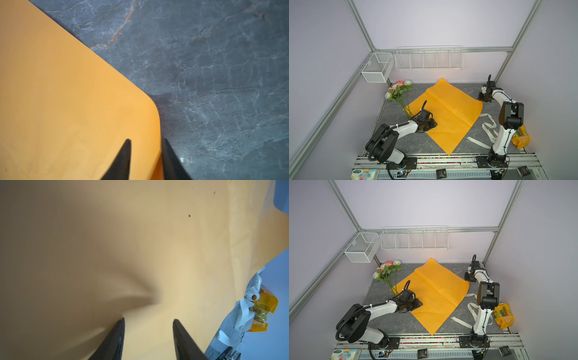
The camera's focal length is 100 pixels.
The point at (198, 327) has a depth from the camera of 0.187 m.
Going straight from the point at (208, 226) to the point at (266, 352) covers 0.743 m.
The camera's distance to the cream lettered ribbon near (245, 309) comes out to 0.338 m.
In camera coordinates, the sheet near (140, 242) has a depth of 0.087 m.
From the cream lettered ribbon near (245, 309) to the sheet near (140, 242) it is 0.445 m.
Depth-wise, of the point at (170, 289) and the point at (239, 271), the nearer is the point at (170, 289).
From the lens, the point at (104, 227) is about 0.070 m away.
